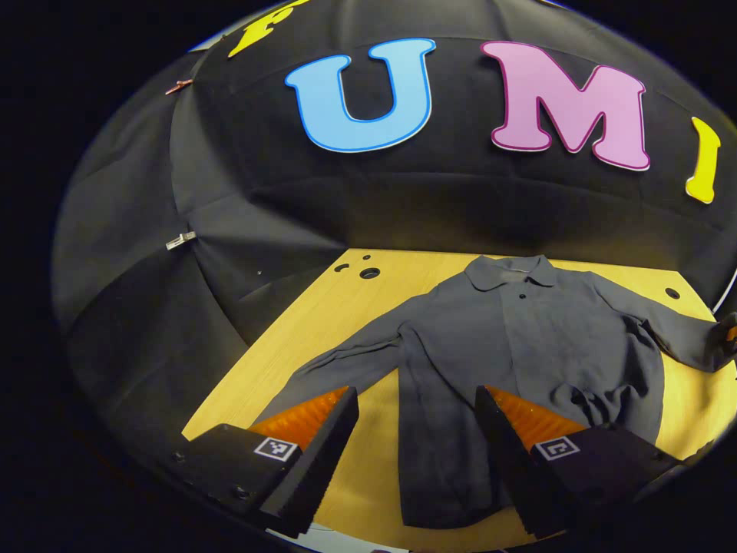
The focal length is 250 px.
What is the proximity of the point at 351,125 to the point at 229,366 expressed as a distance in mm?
865

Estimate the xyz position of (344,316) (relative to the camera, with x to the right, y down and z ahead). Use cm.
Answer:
(-5.2, 9.3, 50.0)

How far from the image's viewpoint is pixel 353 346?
39.1 cm

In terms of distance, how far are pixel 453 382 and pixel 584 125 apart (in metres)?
0.56

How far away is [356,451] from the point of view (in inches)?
9.60

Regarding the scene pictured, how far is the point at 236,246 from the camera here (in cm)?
70.9

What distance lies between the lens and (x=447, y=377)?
30.3cm

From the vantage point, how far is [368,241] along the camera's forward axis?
2.305 feet

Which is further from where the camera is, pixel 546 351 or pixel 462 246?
pixel 462 246

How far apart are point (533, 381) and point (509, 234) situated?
39.1 cm

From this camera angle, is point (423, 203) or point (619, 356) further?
point (423, 203)

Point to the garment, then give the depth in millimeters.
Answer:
(532, 346), 307 millimeters

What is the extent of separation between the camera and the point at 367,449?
0.799ft

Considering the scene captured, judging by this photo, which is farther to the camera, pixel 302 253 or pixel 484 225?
pixel 302 253

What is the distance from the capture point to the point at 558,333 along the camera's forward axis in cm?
30.7

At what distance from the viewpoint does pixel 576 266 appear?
43.5 centimetres

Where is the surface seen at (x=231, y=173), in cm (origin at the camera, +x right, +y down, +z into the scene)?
(-45.0, -36.1, 62.5)

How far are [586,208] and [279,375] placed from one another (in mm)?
721
